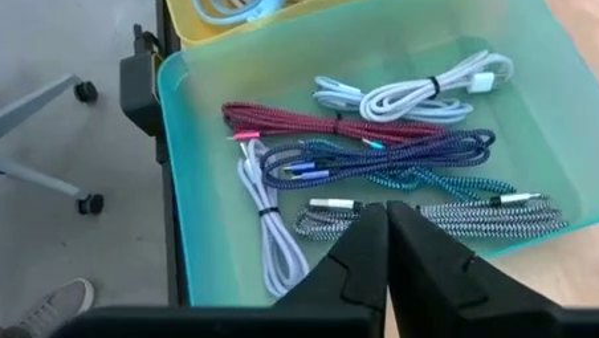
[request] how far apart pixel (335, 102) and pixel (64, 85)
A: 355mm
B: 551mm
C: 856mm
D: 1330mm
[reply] D
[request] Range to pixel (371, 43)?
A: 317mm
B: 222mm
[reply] A
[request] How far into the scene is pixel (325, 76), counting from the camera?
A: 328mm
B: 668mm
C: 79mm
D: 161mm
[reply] A
